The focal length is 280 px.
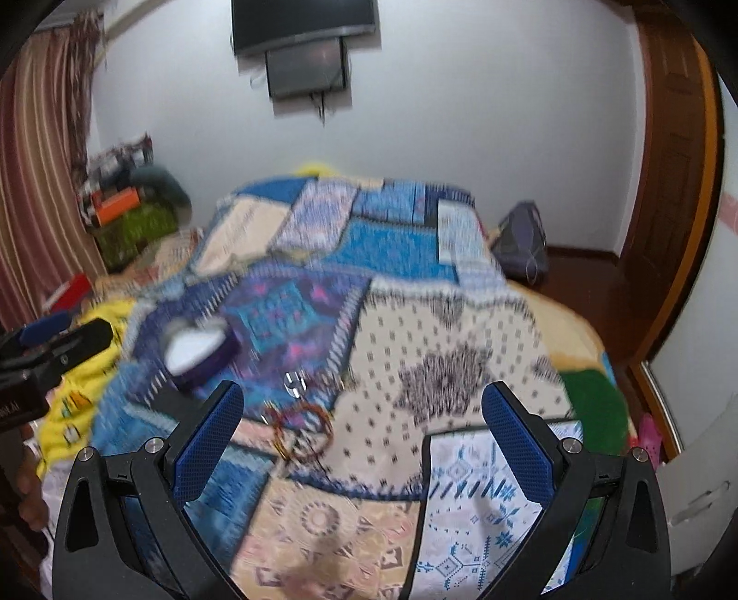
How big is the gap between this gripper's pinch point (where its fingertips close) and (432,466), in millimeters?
114

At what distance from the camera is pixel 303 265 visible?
1.494 ft

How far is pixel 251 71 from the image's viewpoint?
3.423ft

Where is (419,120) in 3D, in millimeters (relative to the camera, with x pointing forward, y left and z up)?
(1191, -299, 924)

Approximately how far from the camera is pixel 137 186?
3.776ft

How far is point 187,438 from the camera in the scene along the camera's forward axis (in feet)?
0.222

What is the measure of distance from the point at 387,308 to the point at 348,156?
50.31 inches

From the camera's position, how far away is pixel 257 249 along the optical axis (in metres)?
0.649

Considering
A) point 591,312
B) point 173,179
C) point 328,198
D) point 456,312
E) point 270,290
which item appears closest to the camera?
point 456,312

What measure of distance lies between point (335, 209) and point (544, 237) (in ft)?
3.868

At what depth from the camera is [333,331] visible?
327 mm

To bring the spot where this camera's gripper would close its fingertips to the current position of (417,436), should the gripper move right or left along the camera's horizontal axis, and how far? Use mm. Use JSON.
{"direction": "right", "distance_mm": 46}

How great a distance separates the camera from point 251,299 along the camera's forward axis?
14.85 inches

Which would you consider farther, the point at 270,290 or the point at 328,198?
the point at 328,198

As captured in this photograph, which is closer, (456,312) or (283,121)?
(456,312)

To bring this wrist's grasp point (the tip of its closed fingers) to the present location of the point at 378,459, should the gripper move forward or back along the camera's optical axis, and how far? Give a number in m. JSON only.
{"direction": "forward", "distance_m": 0.084}

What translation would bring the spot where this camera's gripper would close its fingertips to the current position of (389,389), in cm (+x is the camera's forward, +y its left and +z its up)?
(15.3, -3.0, -4.9)

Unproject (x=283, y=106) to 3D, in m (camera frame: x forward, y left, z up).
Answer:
(1.186, 0.396, 1.033)

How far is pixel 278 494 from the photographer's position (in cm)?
18.3

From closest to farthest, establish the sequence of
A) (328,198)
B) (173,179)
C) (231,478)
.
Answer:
(231,478)
(328,198)
(173,179)

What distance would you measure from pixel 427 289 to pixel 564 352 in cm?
20.5

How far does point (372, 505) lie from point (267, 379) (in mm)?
171

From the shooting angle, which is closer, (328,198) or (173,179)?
(328,198)

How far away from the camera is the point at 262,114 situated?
3.972 feet

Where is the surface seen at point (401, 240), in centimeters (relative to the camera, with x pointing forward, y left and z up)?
(64.7, -9.7, 15.1)

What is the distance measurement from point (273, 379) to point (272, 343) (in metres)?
0.048

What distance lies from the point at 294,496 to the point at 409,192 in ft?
2.500
